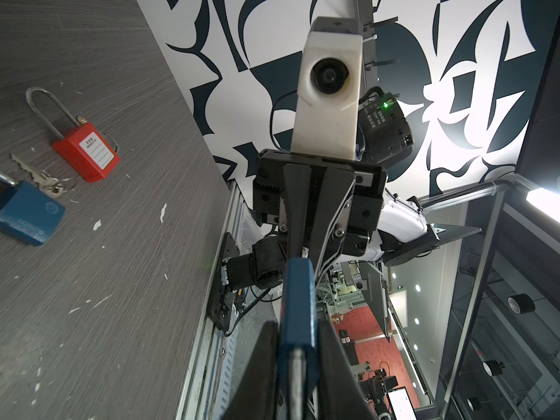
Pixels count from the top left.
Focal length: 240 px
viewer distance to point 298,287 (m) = 0.088
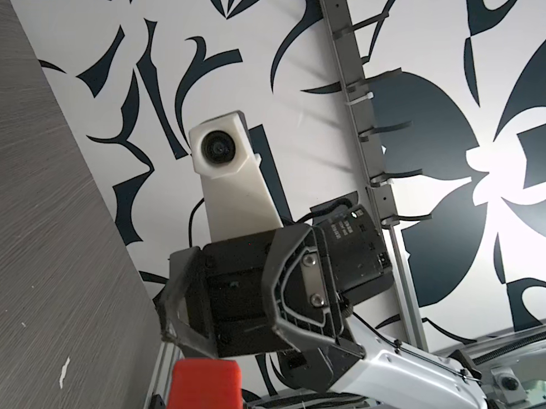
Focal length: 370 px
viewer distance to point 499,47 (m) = 0.672
